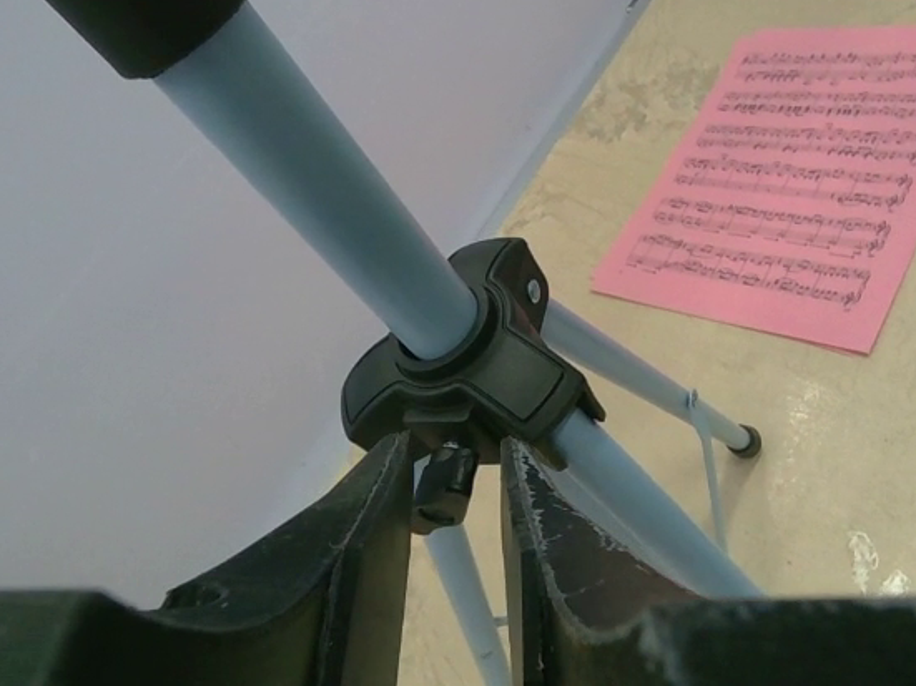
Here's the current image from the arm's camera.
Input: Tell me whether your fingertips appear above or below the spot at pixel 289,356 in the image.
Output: below
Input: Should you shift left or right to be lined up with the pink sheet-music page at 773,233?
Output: right
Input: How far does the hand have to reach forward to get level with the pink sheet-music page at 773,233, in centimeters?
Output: 32.7
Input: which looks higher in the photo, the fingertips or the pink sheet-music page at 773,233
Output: the pink sheet-music page at 773,233
